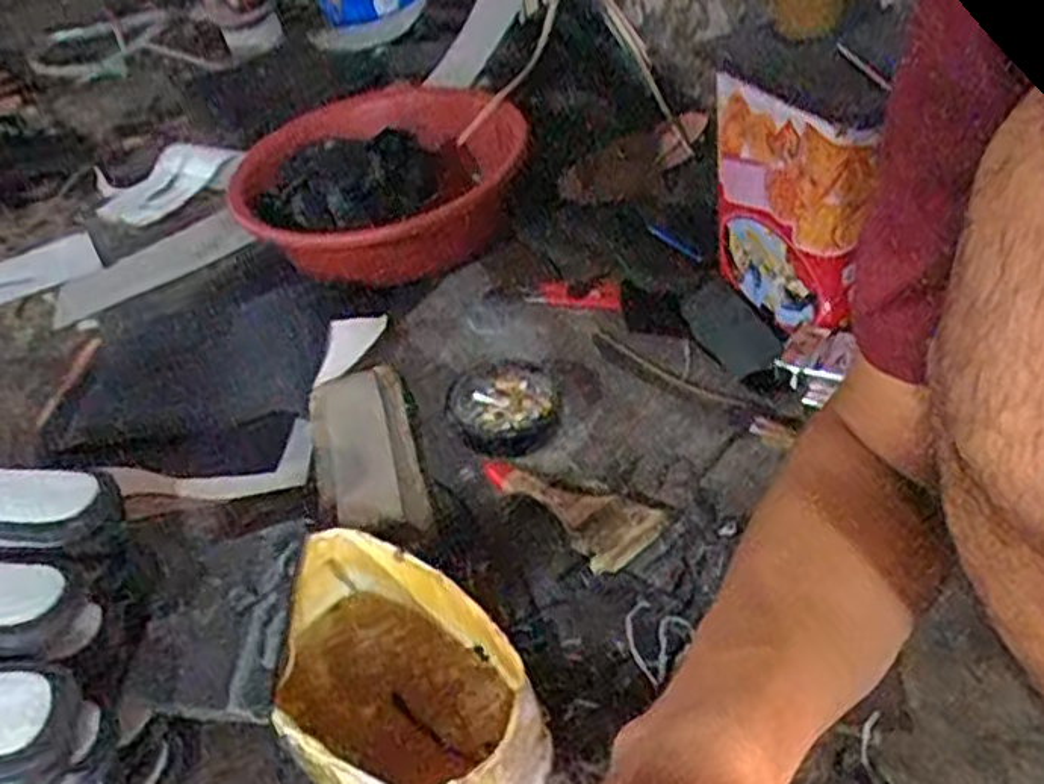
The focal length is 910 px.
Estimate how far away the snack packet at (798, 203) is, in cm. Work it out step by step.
Endpoints: (787, 103), (787, 332)
Real size ≈ 20.1 cm
Size in the image = 332 - 103 = 229 px
Distance from the camera = focal length · real size / size in the image = 910 · 20.1 / 229 = 79.9 cm
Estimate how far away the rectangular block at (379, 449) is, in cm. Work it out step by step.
Endpoints: (346, 375), (383, 531)
Real size ≈ 13.9 cm
Size in the image = √((383 - 346)² + (531 - 375)²) = 160 px
Distance from the camera = focal length · real size / size in the image = 910 · 13.9 / 160 = 79.1 cm
